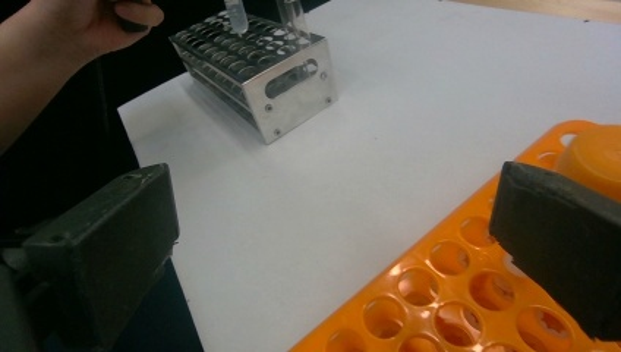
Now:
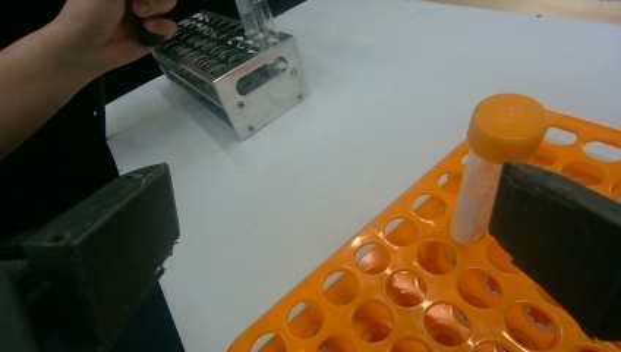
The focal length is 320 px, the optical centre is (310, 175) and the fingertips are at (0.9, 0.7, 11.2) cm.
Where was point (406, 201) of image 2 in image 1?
[453, 224]
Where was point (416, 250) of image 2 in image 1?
[468, 281]
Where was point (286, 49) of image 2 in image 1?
[317, 51]
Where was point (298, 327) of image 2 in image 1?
out of view
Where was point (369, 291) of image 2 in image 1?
[416, 324]
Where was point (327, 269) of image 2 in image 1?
[369, 295]
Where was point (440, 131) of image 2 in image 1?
[480, 143]
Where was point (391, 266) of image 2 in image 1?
[440, 297]
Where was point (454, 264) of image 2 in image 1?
[512, 301]
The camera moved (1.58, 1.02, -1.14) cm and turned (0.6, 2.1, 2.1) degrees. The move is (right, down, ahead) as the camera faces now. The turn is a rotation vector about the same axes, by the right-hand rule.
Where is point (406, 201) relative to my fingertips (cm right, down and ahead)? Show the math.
Same point in image 1: (453, 224)
Lens distortion: small
Without the rotation = (453, 224) rotated by (-0.6, -2.1, -2.1) degrees = (441, 222)
Shift in x = 441 - 406 = 35 px
Pixels from centre = 441 - 310 = 131 px
Depth = (focal length * move right - pixels from centre * move ahead) / shift = (320 * 1.58 - 131 * (-1.14)) / 35 = (505.6 - (-149.34)) / 35 = 654.94 / 35 = 18.7 cm
Right of the camera = (x - centre x) * depth / focal length = (406 - 310) * 18.7 / 320 = 5.6 cm
Down from the camera = (y - centre y) * depth / focal length = (201 - 175) * 18.7 / 320 = 1.5 cm
From the fingertips = (right, down, depth) - fingertips = (5.6, 1.5, 18.7) - (0.9, 0.7, 11.2) = (4.7, 0.8, 7.5) cm
Between the fingers? no
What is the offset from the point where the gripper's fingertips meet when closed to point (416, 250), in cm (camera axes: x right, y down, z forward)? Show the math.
Same point in image 1: (468, 281)
Lens distortion: small
Without the rotation = (468, 281) rotated by (-0.6, -2.1, -2.1) degrees = (458, 277)
Shift in x = 458 - 416 = 42 px
Pixels from centre = 458 - 310 = 148 px
Depth = (focal length * move right - pixels from centre * move ahead) / shift = (320 * 1.58 - 148 * (-1.14)) / 42 = (505.6 - (-168.72)) / 42 = 674.32 / 42 = 16.1 cm
Right of the camera = (x - centre x) * depth / focal length = (416 - 310) * 16.1 / 320 = 5.3 cm
Down from the camera = (y - centre y) * depth / focal length = (250 - 175) * 16.1 / 320 = 3.8 cm
From the fingertips = (right, down, depth) - fingertips = (5.3, 3.8, 16.1) - (0.9, 0.7, 11.2) = (4.4, 3.1, 4.9) cm
Between the fingers? no
